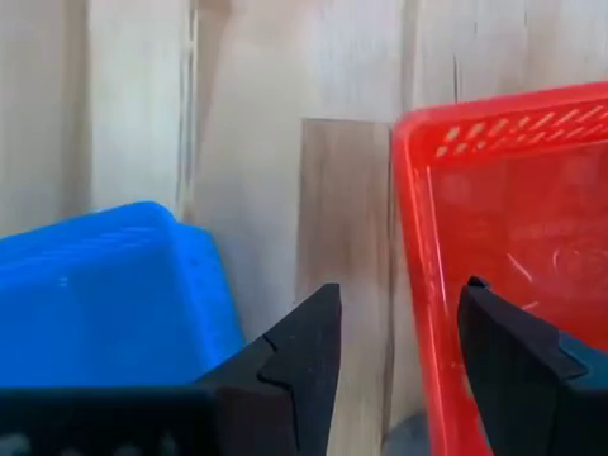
In normalised coordinates running from -1 at the right edge to +1 at the left edge, is the blue basket at pixel (x=93, y=305)'s horizontal coordinate negative or positive? -> positive
Which half of the photo could you skip when looking for the part of the red basket at pixel (x=579, y=191), right or left? -> left
In a 1x2 grid whose cells are indexed by decreasing x, which cell contains the blue basket at pixel (x=93, y=305), column 0 or column 1? -> column 1
